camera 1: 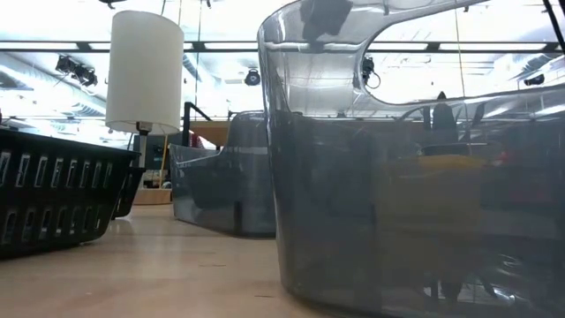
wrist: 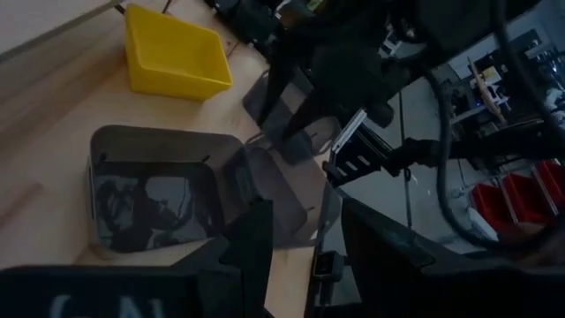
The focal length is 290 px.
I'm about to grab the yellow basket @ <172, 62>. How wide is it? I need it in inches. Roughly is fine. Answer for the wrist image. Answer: 6
